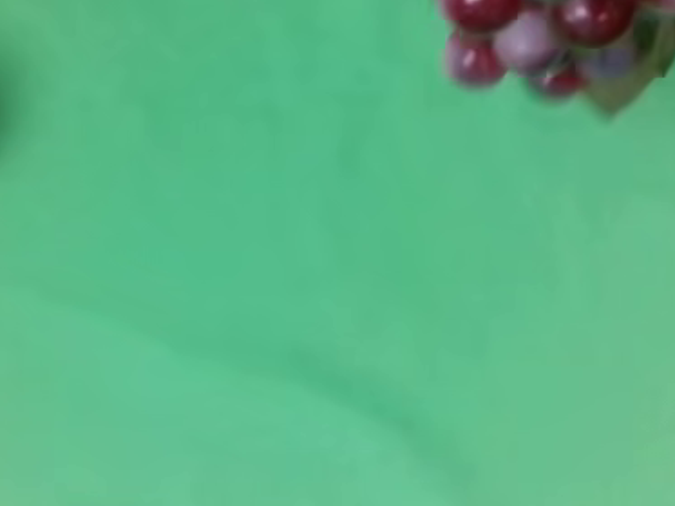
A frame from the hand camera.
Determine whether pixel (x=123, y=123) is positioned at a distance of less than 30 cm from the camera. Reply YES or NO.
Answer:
NO
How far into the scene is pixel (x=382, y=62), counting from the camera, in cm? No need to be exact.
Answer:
40 cm
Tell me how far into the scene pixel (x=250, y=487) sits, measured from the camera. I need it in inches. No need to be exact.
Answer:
16 in
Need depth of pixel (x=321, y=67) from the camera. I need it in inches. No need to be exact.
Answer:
16 in
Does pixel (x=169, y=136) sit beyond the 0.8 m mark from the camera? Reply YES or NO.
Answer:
NO
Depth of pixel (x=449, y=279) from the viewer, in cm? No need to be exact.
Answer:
39 cm
